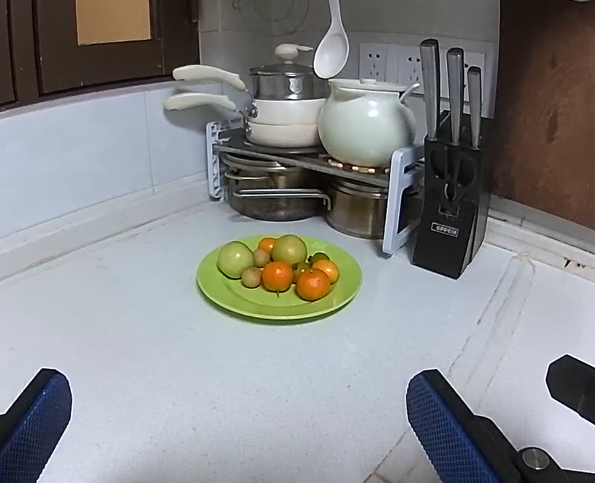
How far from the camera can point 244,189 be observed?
0.729 meters

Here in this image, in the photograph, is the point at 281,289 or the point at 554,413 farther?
the point at 281,289

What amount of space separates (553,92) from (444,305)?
386mm

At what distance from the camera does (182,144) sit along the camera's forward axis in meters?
0.756

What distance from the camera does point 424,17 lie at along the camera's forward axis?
2.088 ft

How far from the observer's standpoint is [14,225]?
1.735 feet

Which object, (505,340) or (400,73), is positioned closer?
(505,340)

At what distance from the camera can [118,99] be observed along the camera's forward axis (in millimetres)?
618

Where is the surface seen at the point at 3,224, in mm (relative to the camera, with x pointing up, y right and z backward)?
(31, -451, -512)

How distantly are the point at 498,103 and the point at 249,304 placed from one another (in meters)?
0.515

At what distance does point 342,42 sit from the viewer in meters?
0.653

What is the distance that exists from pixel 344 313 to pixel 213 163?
1.454 ft

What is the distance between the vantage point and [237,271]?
534 millimetres

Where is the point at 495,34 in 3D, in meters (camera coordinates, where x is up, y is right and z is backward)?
(0.348, 0.347, -0.569)

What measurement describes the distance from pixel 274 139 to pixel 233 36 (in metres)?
0.261

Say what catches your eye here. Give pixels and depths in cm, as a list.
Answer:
- wooden cutting board (567, 106): 52.0 cm
- black knife block (449, 211): 56.4 cm
- green plate (337, 301): 49.2 cm
- pot rack (310, 165): 64.8 cm

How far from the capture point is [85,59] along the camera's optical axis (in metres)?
0.601

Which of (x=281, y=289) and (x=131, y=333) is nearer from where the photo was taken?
(x=131, y=333)
